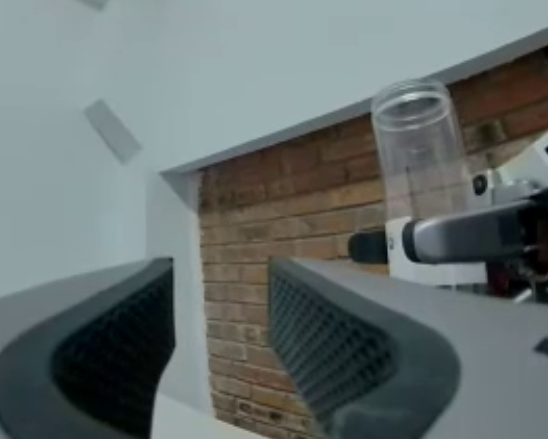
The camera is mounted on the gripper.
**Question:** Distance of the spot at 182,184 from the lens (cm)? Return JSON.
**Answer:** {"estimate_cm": 106.0}

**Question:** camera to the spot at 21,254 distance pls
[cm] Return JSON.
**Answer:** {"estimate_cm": 74.9}

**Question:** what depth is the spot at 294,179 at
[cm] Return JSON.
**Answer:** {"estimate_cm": 86.6}

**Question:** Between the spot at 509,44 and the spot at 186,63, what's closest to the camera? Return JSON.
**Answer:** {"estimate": "spot at 509,44"}

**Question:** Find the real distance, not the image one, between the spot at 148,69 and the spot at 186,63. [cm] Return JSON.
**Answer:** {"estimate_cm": 18.3}

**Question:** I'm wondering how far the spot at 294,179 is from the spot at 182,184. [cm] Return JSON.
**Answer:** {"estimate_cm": 42.0}

